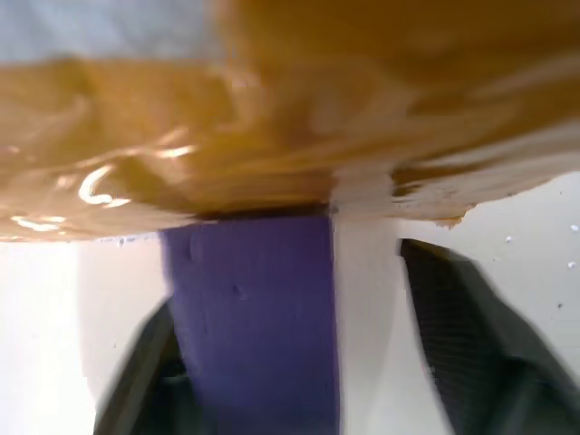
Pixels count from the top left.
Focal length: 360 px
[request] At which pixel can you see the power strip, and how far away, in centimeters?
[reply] I don't see a power strip.
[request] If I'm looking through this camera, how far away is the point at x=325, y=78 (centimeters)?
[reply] Somewhere near 4.2 cm.
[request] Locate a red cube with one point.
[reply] This image doesn't seem to have a red cube in it.
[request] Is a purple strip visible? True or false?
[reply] True.
